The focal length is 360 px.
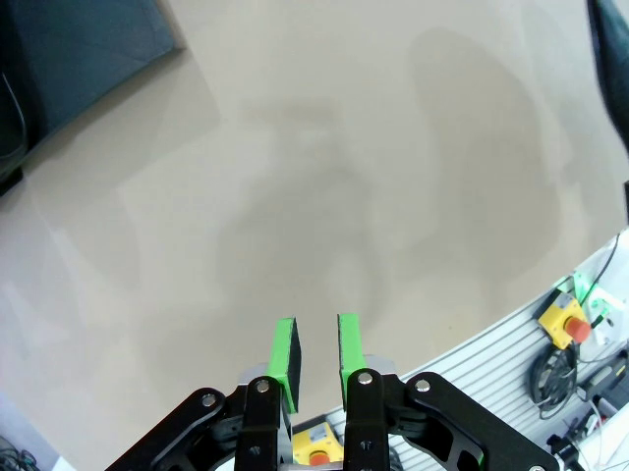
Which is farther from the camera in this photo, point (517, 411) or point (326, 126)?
point (517, 411)

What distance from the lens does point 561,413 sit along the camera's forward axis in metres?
0.643

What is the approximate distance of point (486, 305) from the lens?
380 millimetres

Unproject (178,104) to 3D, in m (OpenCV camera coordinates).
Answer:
(-0.126, -0.125, 0.294)

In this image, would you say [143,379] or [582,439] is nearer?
[143,379]

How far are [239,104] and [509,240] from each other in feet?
1.049

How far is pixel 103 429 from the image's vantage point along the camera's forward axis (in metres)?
0.369

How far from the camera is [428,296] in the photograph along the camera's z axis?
0.368 meters

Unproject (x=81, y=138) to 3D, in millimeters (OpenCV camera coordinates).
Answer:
(-231, -101, 288)

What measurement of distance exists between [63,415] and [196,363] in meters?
0.242

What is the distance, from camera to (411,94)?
1.029 ft

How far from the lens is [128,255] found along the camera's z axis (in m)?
0.322

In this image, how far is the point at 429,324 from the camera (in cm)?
37.6

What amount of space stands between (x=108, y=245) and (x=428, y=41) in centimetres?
37.8

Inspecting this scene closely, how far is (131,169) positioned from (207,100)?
0.098 m

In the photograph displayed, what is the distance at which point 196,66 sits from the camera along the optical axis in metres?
0.287

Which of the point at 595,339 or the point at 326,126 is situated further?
the point at 595,339

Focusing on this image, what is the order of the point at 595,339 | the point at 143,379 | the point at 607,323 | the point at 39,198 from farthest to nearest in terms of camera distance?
the point at 595,339 → the point at 607,323 → the point at 143,379 → the point at 39,198

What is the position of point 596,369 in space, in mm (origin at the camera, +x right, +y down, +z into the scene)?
(660, 302, 613)

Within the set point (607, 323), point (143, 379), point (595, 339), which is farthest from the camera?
point (595, 339)

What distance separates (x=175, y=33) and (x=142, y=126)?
0.093 metres

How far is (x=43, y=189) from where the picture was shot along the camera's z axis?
0.964 feet

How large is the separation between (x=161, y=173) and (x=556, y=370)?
2.498ft
